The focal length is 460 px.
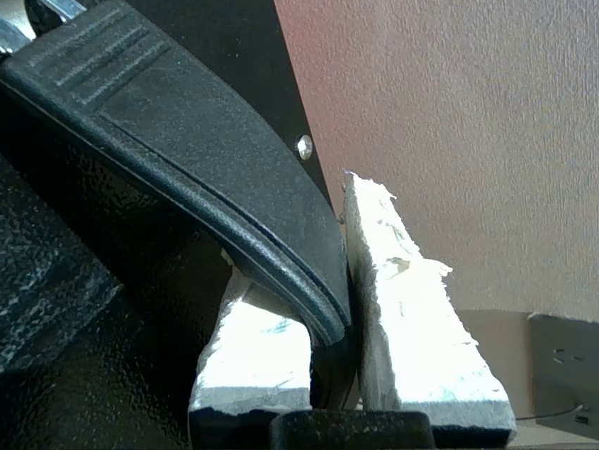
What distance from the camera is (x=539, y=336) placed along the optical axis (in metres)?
0.45

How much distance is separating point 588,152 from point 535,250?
0.326ft

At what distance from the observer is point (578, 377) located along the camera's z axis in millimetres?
456

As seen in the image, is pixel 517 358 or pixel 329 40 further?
pixel 517 358

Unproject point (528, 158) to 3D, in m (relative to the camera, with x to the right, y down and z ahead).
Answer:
(0.172, -0.050, 0.347)

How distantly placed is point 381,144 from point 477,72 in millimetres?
97

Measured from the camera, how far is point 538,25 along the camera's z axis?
11.45 inches

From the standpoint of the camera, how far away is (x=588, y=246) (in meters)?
0.37

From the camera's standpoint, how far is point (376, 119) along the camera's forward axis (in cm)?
38.0

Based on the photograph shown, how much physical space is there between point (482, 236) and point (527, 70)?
151mm

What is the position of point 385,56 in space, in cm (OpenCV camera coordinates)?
(6.4, -12.7, 34.4)

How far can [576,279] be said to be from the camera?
394mm

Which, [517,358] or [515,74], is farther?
[517,358]

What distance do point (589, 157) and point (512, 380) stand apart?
27.5cm

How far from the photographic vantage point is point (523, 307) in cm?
43.8

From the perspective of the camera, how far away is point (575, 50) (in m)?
0.29

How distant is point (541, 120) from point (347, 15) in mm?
158

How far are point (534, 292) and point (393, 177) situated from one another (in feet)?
0.55

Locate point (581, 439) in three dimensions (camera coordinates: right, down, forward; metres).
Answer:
(0.310, 0.236, 0.508)

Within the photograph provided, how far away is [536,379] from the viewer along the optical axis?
1.580ft
